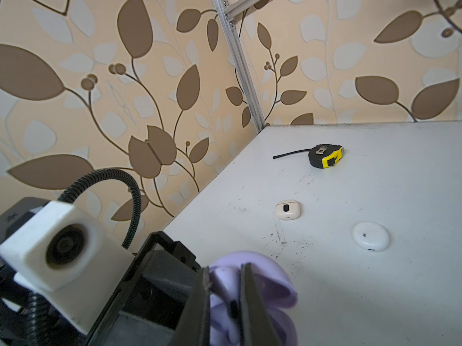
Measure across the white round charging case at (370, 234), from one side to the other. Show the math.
Physical size ~ 4.6 cm
Opposite edges: (367, 250), (373, 222)
Size in the image = sqrt((373 - 367)**2 + (250 - 222)**2) = 29 px
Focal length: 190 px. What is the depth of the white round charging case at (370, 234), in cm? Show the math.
Distance from the camera = focal length * physical size / size in the image = 190 * 4.6 / 29 = 30.1 cm
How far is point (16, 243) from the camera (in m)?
0.094
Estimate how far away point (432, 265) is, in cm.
27.2
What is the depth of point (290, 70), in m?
0.671
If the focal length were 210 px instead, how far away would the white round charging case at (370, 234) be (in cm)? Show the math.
Distance from the camera = focal length * physical size / size in the image = 210 * 4.6 / 29 = 33.3 cm
